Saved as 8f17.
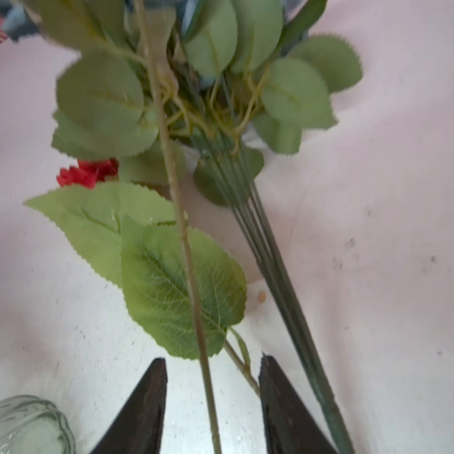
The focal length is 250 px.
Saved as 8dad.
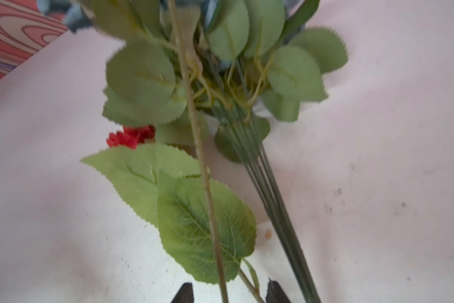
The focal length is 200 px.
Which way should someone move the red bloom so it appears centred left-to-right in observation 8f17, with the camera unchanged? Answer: right
